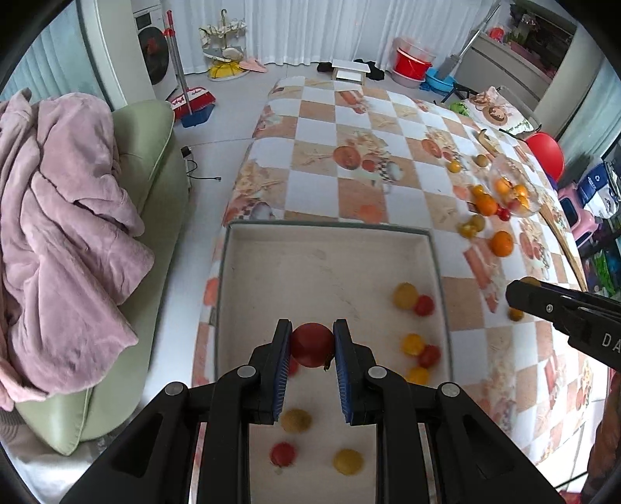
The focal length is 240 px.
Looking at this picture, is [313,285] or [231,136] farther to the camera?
[231,136]

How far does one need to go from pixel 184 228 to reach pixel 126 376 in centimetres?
60.9

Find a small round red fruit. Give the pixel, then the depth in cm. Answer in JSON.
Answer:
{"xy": [311, 344], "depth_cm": 10.7}

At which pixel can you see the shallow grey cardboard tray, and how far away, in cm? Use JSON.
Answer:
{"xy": [330, 233], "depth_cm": 23.7}

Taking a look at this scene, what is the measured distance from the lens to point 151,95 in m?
0.770

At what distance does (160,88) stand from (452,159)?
1.943m

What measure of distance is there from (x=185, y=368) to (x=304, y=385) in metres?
0.662

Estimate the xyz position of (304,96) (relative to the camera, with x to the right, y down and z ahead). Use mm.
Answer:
(-16, -324, 379)

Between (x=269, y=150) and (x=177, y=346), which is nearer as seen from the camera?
(x=269, y=150)

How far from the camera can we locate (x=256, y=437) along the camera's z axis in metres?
0.171

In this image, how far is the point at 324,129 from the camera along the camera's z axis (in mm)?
342

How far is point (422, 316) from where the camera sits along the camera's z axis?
22.7 cm

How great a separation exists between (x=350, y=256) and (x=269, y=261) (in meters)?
0.084

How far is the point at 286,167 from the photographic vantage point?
0.295 meters

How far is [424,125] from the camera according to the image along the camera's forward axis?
0.390 m

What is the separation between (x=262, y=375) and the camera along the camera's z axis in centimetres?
7.9

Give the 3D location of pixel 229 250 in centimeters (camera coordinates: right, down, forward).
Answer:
(-7.8, -1.3, 21.4)

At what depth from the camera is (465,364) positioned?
218mm

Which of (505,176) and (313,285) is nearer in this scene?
(313,285)
